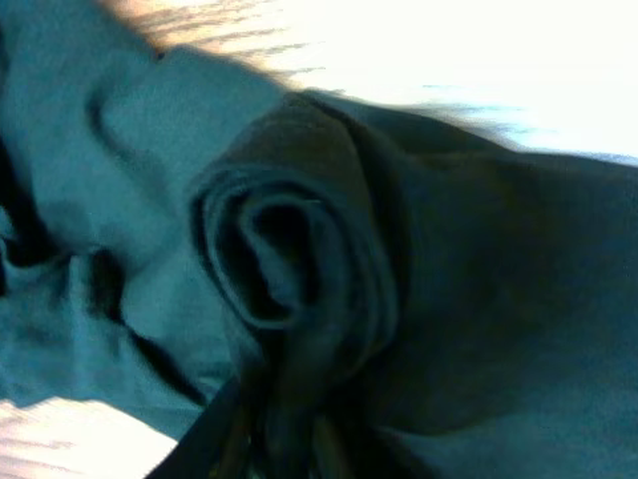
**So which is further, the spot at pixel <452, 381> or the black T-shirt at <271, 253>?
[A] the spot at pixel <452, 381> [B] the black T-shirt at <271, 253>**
A

